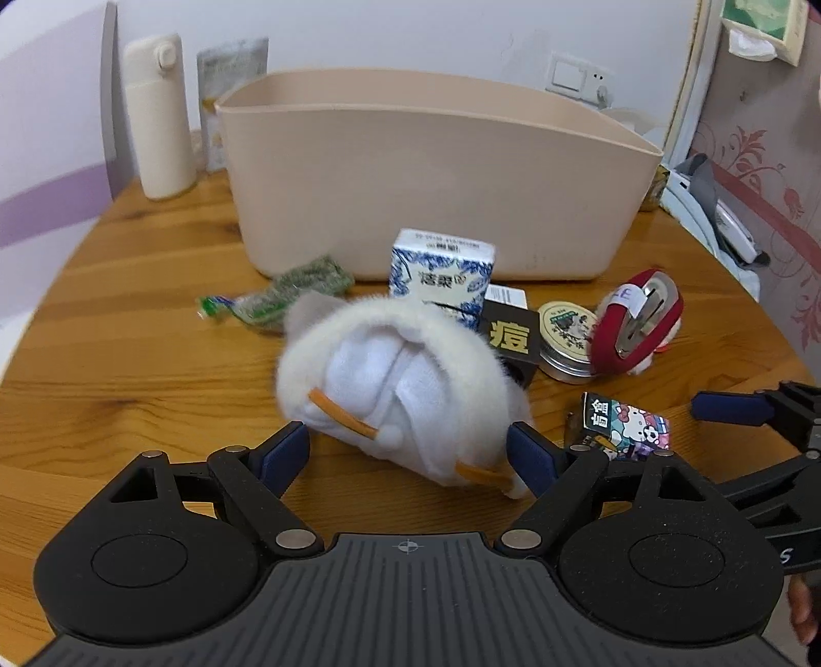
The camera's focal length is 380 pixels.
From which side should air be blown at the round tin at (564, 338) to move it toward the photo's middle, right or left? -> right
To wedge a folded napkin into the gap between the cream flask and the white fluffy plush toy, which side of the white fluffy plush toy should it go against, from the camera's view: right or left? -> left
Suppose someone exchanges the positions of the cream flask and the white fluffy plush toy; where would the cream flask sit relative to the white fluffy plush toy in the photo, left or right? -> right
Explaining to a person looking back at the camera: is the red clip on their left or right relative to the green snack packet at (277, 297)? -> left
